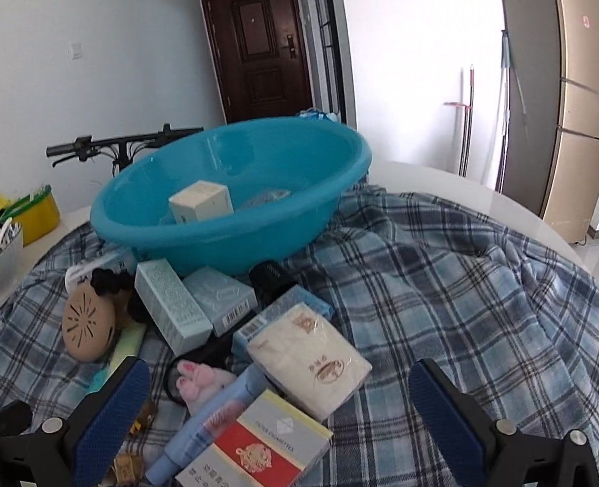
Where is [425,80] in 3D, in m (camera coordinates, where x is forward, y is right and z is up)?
(1.369, 0.673, 0.868)

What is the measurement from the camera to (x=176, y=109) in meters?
2.29

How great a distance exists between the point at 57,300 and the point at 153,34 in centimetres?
239.4

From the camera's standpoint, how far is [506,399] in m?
0.17

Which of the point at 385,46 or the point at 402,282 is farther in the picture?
the point at 385,46

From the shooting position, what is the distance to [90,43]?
1057 millimetres

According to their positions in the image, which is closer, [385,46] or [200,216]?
[200,216]

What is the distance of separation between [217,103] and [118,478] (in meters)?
4.16

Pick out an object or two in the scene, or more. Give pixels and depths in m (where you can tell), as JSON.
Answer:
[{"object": "teal basin", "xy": [229, 196]}, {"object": "red-and-white cigarette pack", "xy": [255, 469], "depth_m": 0.140}]

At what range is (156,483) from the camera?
0.14 meters

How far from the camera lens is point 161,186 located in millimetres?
437

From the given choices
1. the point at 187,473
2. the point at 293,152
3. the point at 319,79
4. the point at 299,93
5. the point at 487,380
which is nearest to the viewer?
the point at 187,473

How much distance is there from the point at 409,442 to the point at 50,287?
1.375 feet

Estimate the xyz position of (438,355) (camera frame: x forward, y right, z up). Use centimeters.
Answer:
(20.6, 10.7, -8.2)

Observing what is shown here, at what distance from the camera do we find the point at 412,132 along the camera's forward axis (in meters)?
1.55

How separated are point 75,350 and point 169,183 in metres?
0.30

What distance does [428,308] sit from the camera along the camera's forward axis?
24.4 centimetres

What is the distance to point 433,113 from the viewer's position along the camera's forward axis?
147.7 centimetres
